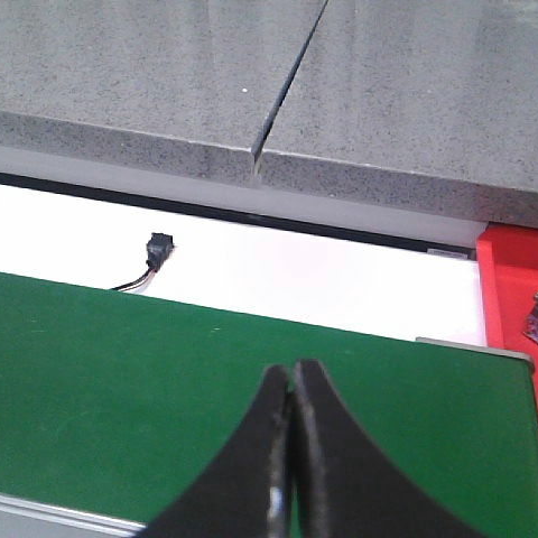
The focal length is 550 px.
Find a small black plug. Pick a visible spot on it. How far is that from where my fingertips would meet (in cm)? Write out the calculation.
Where the fingertips would meet: at (302, 407), depth ≈ 11.7 cm
Small black plug: at (160, 246), depth ≈ 51.4 cm
Ahead = object depth - fingertip depth = 51.4 - 11.7 = 39.7 cm
Right of the fingertips ≈ -12.1 cm
Down from the fingertips ≈ -4.1 cm
Total distance = √(ahead² + right² + down²) = √(39.7² + (-12.1)² + (-4.1)²) = 41.7 cm
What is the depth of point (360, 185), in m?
0.495
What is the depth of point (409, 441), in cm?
32.1
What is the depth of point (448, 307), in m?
0.492
